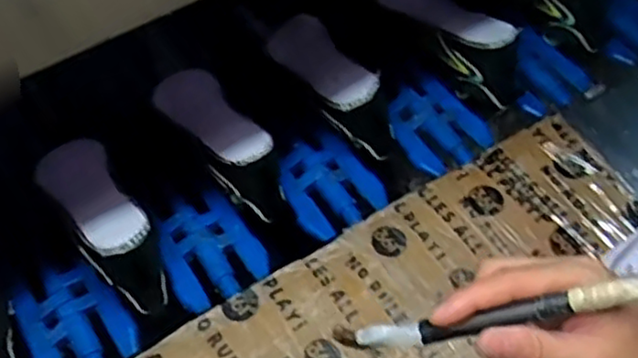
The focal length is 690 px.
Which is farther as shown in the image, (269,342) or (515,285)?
(269,342)

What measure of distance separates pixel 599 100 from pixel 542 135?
0.247ft

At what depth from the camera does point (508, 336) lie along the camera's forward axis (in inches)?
14.86

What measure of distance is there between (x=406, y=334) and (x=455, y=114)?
1.331 feet

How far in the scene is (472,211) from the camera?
65.9 cm

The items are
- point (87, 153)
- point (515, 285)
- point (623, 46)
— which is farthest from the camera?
point (623, 46)

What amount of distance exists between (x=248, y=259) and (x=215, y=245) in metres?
0.04

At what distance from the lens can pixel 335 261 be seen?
2.088 feet

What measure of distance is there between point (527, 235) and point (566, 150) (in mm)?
111

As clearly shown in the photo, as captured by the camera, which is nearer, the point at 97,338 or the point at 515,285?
the point at 515,285

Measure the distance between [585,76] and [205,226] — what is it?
46.2cm

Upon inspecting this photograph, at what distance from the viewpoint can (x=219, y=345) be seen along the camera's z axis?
0.59 m

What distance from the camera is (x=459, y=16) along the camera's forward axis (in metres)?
0.76

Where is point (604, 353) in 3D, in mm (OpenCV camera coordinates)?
(151, 93, 367)

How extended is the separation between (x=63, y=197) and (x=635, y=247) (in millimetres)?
524

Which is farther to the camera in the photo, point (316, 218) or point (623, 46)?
point (623, 46)

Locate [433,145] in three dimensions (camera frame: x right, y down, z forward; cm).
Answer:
(12.3, -3.6, 74.3)

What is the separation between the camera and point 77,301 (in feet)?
2.16

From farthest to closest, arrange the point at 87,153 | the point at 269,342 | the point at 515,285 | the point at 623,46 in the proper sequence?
the point at 623,46 → the point at 87,153 → the point at 269,342 → the point at 515,285

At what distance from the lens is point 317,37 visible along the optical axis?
2.485 feet

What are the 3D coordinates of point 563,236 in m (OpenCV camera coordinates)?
(0.230, 0.054, 0.651)

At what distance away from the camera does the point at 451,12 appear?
76.5cm

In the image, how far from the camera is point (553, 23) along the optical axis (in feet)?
2.63
